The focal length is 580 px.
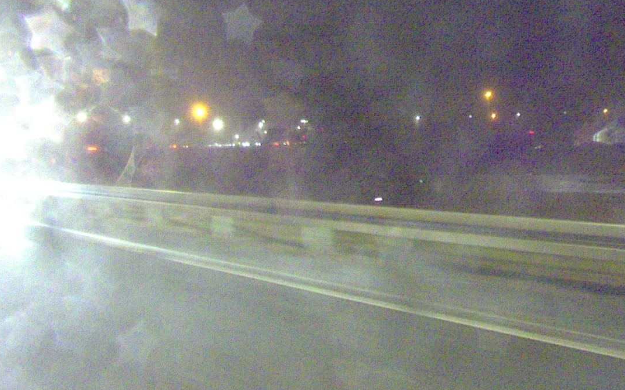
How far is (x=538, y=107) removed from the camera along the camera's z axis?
10608 mm

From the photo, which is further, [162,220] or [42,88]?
[42,88]

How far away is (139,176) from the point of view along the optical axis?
1811 cm

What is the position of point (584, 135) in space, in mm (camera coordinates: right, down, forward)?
(5307, -1134, 11265)

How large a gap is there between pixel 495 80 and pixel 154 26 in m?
8.20

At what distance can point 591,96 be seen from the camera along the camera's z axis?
39.5 ft

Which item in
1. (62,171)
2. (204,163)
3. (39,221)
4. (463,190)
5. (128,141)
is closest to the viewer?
(463,190)

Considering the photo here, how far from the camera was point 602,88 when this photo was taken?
34.7ft

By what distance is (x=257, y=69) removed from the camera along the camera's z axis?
21.8 meters

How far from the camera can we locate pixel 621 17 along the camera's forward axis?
11.5 m

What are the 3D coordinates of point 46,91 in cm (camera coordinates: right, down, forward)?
(-943, -357, 2031)

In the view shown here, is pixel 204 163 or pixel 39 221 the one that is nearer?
pixel 39 221

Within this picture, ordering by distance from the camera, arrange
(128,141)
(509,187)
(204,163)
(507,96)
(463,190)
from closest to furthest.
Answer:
(509,187) → (463,190) → (507,96) → (204,163) → (128,141)

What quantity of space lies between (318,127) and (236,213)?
46.0ft

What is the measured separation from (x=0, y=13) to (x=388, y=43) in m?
12.1

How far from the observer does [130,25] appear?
11.3 metres

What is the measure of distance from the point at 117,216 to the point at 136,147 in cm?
848

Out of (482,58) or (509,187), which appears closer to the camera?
(509,187)

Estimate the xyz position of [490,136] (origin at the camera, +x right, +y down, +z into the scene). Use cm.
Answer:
(336, -108, 1087)

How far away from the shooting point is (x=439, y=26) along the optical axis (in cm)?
1361

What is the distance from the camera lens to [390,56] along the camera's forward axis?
615 inches

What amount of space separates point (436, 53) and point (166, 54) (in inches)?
256

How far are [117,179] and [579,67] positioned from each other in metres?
14.9
